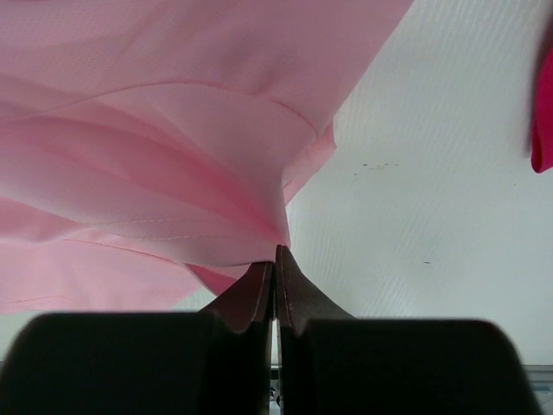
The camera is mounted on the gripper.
the spot at (378, 189) depth from viewpoint	8.2 inches
more distant: the spot at (513, 140) or the spot at (483, 341)	The spot at (513, 140)
the spot at (320, 113) depth estimate	6.8 inches
the spot at (62, 51) depth estimate	5.9 inches
closest to lens, the spot at (352, 85) or the spot at (425, 269)	The spot at (352, 85)
